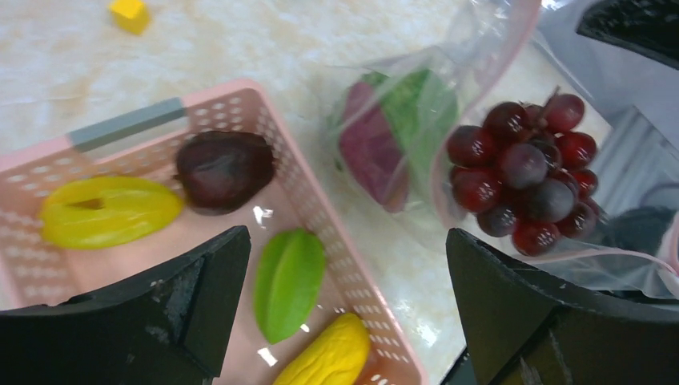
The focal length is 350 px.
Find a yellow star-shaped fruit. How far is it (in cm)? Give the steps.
Position in the image: (108, 211)
Endpoints: (105, 176), (116, 245)
Size in the image = sqrt((116 - 105)^2 + (245 - 176)^2) = 70 px
Physical size: about 5.6 cm
Distance = focal length * physical size / size in the image = 350 * 5.6 / 70 = 28.0 cm
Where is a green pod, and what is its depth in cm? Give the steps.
Position in the image: (288, 283)
Endpoints: (271, 344), (302, 228)
Size in the image = sqrt((302 - 271)^2 + (344 - 228)^2) = 120 px
Physical size: about 10.0 cm
Distance = focal length * physical size / size in the image = 350 * 10.0 / 120 = 29.2 cm
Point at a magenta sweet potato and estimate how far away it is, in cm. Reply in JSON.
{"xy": [369, 148], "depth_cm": 26.8}
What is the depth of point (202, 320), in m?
0.10
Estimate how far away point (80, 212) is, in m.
0.26
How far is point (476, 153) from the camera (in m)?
0.15
